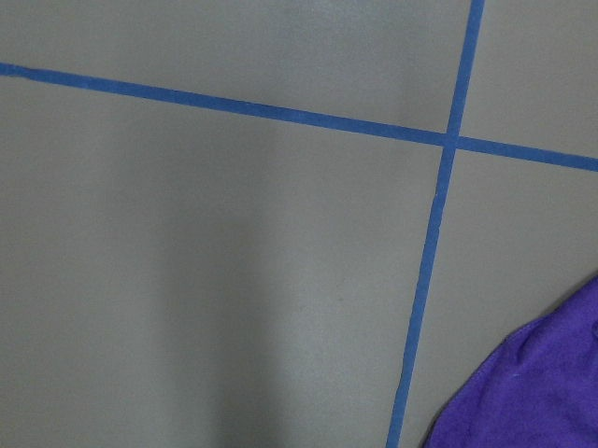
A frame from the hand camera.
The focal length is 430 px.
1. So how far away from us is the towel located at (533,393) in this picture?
That's 35.1 centimeters.
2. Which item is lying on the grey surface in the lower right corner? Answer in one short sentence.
A purple cloth is lying on the grey surface.
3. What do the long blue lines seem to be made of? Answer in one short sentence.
They seem to be made of tape.
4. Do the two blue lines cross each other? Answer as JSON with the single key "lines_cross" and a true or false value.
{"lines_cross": true}
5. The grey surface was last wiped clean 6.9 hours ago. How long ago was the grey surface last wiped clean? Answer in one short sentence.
The grey surface was last wiped clean 6.9 hours ago.
